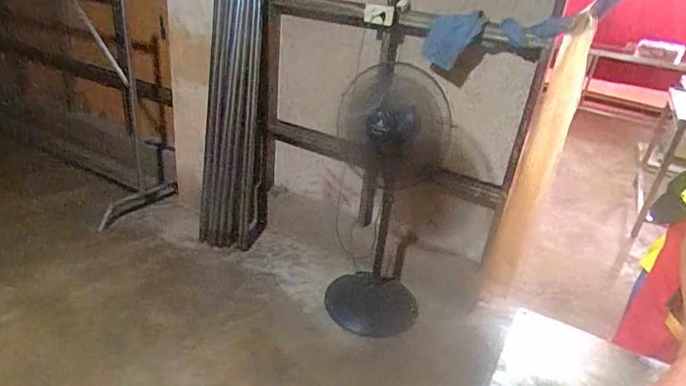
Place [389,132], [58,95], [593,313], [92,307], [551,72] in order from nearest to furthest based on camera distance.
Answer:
1. [551,72]
2. [389,132]
3. [92,307]
4. [593,313]
5. [58,95]

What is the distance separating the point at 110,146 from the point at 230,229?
32.60 inches

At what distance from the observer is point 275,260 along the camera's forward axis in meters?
2.19

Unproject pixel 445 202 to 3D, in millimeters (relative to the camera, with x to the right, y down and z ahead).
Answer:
(439, 39, 1968)

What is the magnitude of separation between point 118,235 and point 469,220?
5.470 ft

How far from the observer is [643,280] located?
3.710 feet

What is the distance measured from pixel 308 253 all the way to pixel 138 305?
0.79 metres

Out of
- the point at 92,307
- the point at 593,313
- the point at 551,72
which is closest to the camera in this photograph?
the point at 551,72

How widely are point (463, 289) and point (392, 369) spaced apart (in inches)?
21.27

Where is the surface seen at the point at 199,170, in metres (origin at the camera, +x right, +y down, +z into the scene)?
(-0.763, -0.122, 2.438)

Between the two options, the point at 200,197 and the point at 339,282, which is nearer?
the point at 339,282

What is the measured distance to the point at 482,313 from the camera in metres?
2.05

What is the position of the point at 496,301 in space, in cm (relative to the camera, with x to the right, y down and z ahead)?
(66.4, 47.0, 199.4)

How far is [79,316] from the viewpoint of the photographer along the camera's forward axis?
1.84 metres

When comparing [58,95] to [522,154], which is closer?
[522,154]

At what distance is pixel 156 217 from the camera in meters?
2.33

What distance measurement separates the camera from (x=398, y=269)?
7.279ft

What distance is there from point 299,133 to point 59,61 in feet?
4.45

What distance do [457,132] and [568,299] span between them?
3.754 feet

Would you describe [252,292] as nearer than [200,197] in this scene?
Yes

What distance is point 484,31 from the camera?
61.44 inches

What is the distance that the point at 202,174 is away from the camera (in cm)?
246.9

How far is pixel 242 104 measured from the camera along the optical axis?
193.7 centimetres
